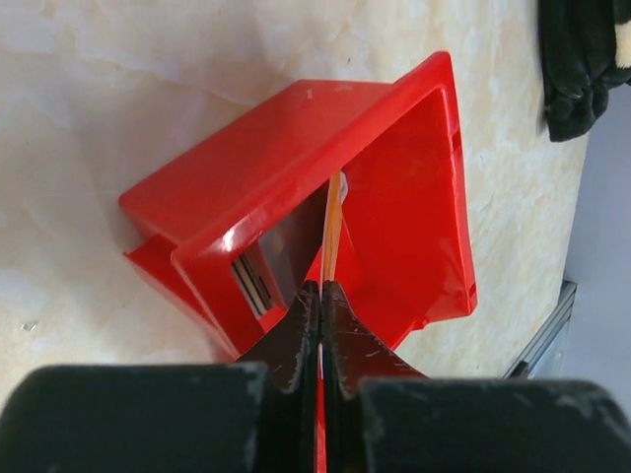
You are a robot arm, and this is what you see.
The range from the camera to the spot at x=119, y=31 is 14.6 centimetres.
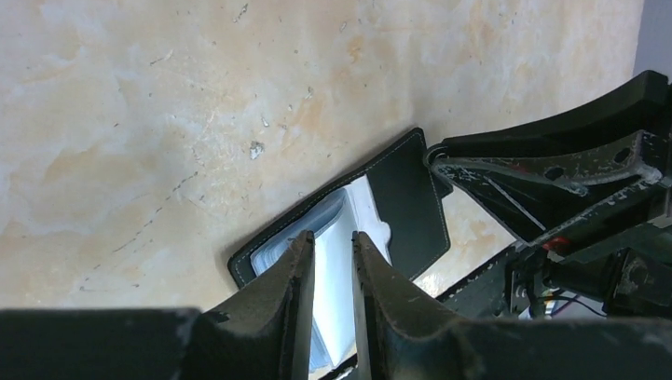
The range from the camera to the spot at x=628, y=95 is 19.4 centimetres.
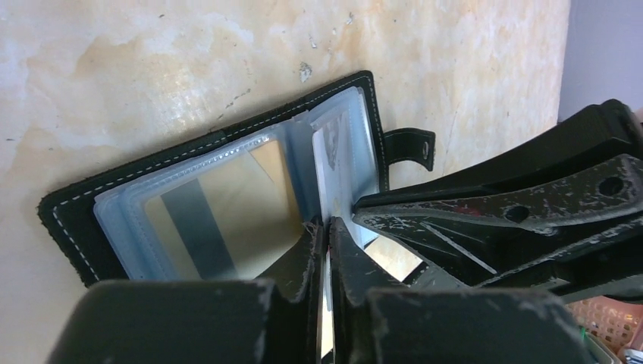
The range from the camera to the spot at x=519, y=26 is 36.0 centimetres.
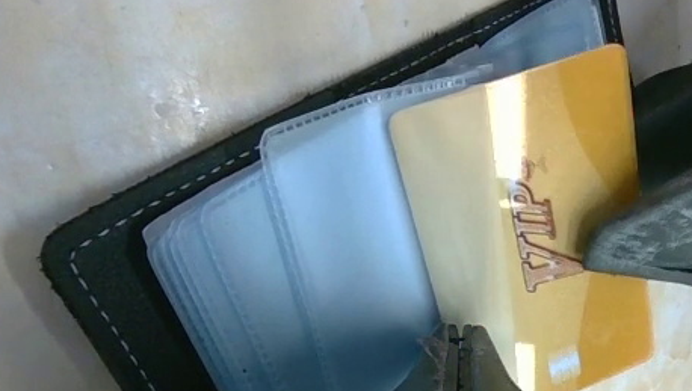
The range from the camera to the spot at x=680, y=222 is 13.4 centimetres.
